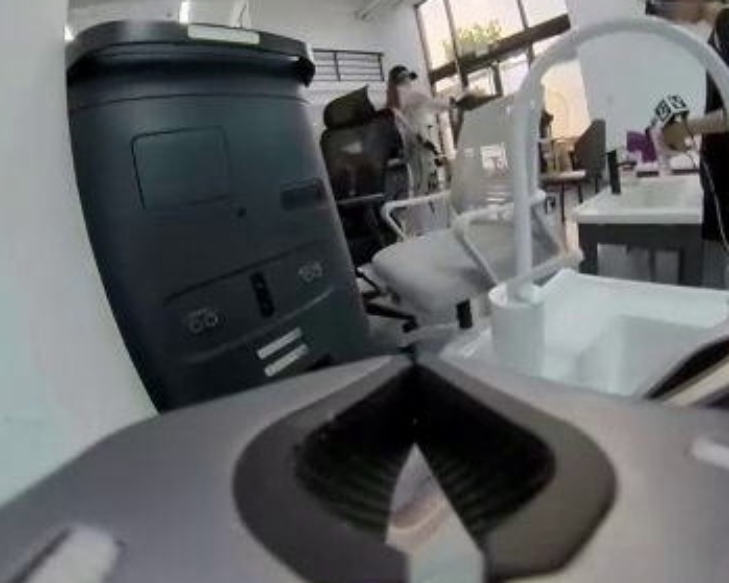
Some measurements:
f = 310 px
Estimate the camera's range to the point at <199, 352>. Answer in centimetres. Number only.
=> 52.6
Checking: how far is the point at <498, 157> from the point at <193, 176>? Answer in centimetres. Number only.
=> 85.0
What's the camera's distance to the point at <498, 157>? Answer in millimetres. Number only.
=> 867
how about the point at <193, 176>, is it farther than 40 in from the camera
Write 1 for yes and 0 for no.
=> 0
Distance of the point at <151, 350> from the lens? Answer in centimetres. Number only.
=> 47.5
